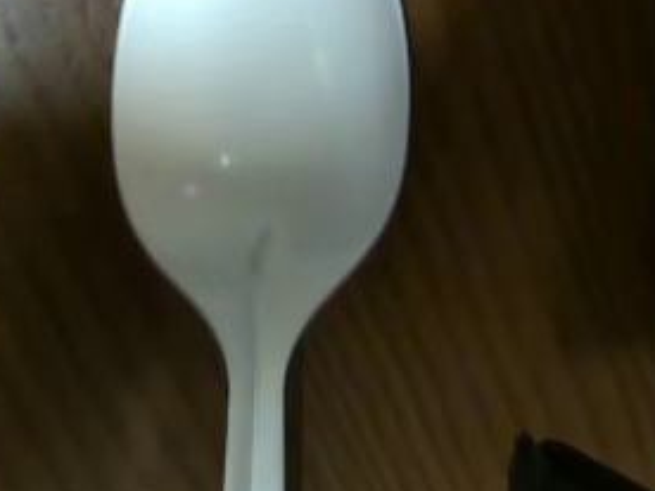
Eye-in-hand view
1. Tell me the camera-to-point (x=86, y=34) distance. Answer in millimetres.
The estimated depth of point (x=86, y=34) from the camera is 91 mm.
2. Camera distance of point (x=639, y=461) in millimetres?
Seen from the camera, point (x=639, y=461) lies at a depth of 134 mm.
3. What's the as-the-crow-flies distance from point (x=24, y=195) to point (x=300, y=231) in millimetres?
distance from point (x=24, y=195) to point (x=300, y=231) is roughly 37 mm
